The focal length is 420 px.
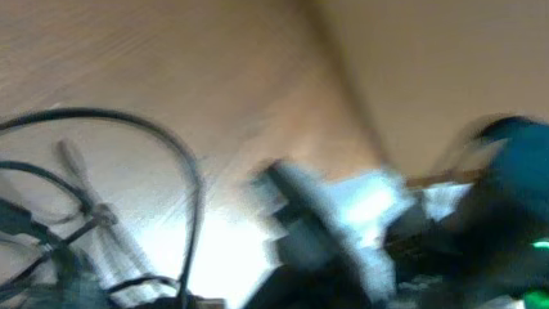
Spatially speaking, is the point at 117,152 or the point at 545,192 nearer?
the point at 545,192

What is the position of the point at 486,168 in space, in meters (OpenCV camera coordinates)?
(0.093, 0.006, 0.187)

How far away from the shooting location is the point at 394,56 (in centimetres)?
86.9

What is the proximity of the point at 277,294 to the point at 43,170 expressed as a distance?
8.45 inches

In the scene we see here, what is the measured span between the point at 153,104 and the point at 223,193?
13.0 cm

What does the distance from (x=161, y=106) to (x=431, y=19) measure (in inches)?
23.39

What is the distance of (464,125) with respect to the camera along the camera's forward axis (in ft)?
2.94

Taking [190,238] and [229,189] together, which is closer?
[190,238]

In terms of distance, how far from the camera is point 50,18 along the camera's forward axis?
34.8 centimetres

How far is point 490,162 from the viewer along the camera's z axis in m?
0.19

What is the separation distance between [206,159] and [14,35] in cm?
22.3

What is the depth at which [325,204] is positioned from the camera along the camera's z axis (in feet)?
0.57

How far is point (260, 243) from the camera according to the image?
0.52m

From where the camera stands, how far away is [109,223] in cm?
35.3

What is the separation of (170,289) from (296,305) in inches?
8.74

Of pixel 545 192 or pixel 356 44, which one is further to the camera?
pixel 356 44

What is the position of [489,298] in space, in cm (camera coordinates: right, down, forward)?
(11.8, 7.9, 23.3)

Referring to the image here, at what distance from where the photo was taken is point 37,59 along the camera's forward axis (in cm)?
33.0

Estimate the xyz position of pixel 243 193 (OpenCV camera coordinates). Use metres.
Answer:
(-0.039, 0.048, 0.516)

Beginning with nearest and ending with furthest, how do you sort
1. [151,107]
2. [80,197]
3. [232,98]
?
1. [80,197]
2. [151,107]
3. [232,98]

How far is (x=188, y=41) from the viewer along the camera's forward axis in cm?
49.1

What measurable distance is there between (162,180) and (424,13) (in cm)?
63.0

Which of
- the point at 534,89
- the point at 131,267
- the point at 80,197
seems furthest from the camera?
the point at 534,89
